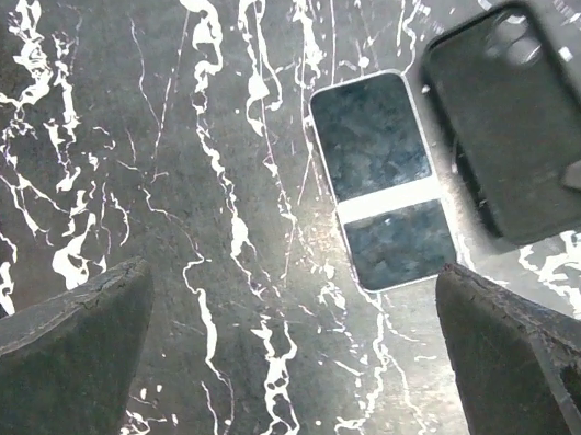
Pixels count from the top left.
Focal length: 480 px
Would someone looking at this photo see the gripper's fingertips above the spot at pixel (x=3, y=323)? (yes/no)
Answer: yes
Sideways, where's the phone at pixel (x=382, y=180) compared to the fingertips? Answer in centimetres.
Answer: right by 5.9 cm
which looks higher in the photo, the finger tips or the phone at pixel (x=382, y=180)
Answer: the phone at pixel (x=382, y=180)
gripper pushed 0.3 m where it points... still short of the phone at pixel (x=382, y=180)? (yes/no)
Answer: no
